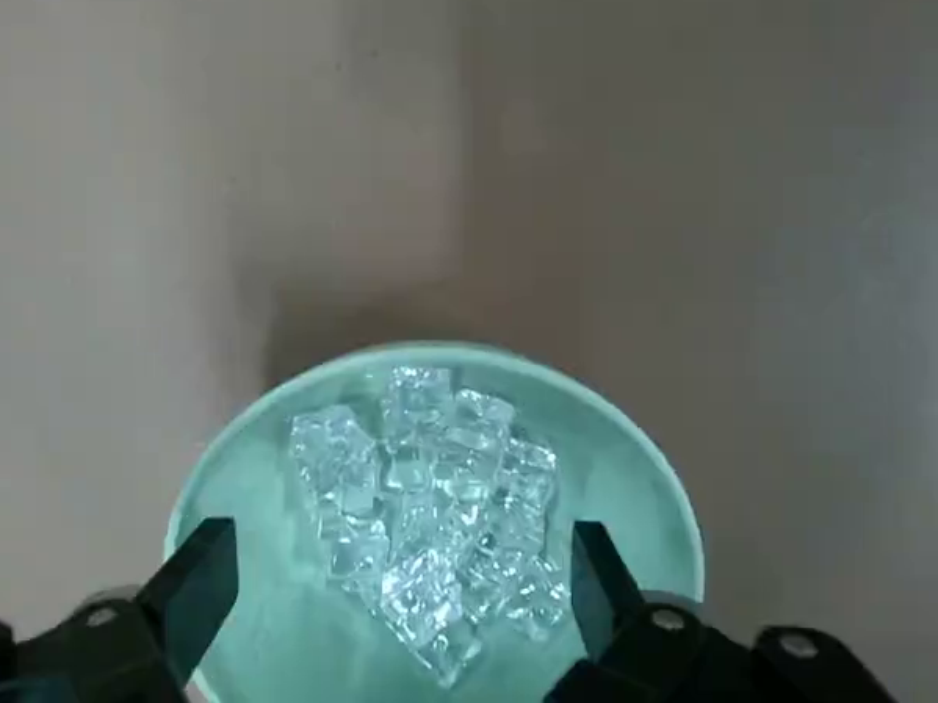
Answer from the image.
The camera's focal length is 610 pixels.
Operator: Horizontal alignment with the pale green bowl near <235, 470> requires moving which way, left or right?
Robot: Horizontally, the pale green bowl near <235, 470> is offset from the gripper to the left.
